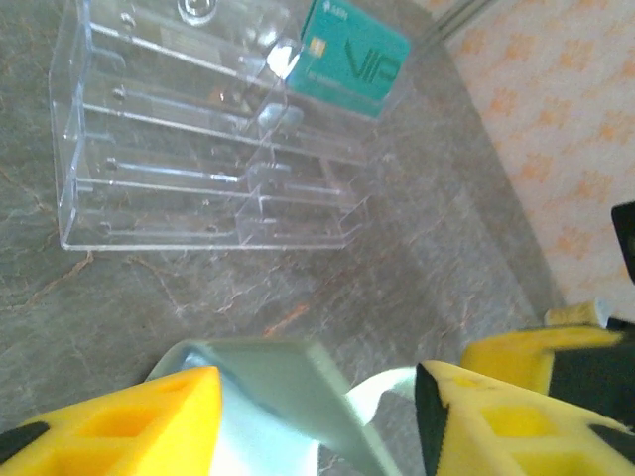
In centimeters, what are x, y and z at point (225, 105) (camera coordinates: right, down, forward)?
(-4.8, -7.4, 21.4)

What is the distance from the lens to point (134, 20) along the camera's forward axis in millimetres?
169

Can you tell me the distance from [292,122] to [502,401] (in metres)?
0.211

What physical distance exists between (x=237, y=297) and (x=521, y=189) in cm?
61.3

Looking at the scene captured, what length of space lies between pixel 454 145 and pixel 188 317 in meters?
0.479

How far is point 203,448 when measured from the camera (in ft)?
0.270

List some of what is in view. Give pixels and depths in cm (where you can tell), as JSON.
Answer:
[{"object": "teal card", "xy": [352, 59], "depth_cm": 24.7}, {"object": "tray", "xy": [199, 149], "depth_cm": 25.9}, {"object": "holder", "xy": [269, 398]}, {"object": "table", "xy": [427, 228], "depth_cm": 41.5}]

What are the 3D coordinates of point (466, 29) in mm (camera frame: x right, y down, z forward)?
(305, -416, 766)

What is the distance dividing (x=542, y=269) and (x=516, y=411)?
616mm

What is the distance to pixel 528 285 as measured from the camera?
21.02 inches

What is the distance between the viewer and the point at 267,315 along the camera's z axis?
0.245 m

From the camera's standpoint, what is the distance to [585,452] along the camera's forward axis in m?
0.055

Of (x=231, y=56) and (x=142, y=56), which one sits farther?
(x=231, y=56)

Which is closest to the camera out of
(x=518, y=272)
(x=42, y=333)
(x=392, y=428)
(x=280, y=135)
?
(x=42, y=333)

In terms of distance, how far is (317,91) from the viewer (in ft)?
0.809

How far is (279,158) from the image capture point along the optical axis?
0.993ft

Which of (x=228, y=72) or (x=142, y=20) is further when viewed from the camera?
(x=228, y=72)

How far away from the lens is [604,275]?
601mm
